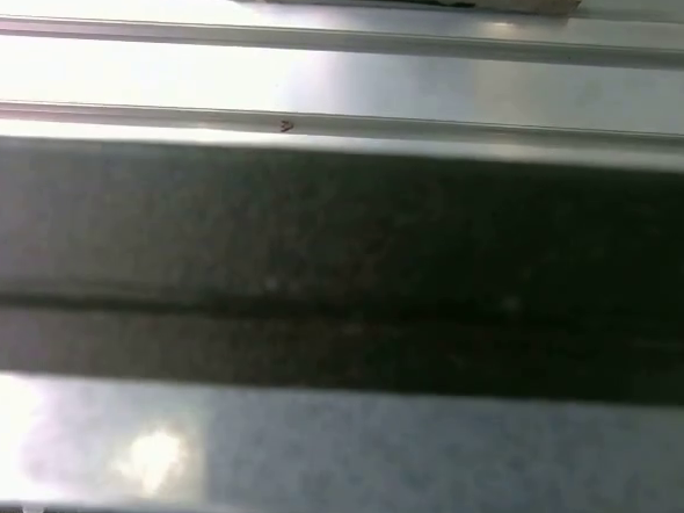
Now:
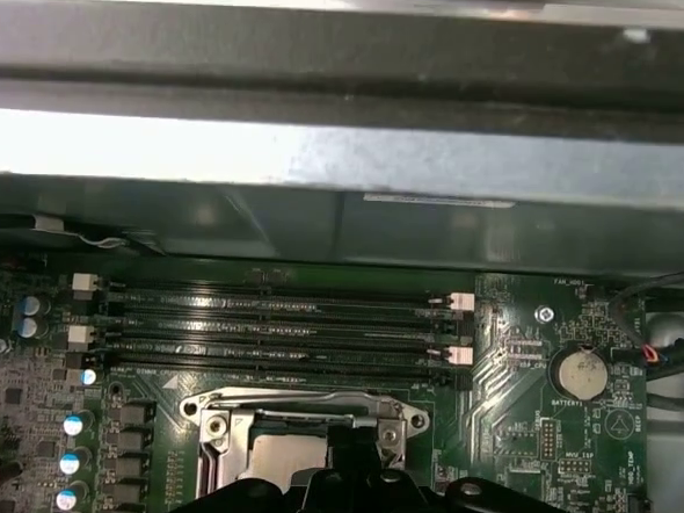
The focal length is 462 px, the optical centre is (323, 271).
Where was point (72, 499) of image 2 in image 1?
out of view
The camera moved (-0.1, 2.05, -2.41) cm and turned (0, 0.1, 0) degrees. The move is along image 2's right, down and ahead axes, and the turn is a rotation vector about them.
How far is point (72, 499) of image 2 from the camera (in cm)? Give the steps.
Same point in image 1: out of view, so can't triangulate
Depth by eye ~ 17.9 cm
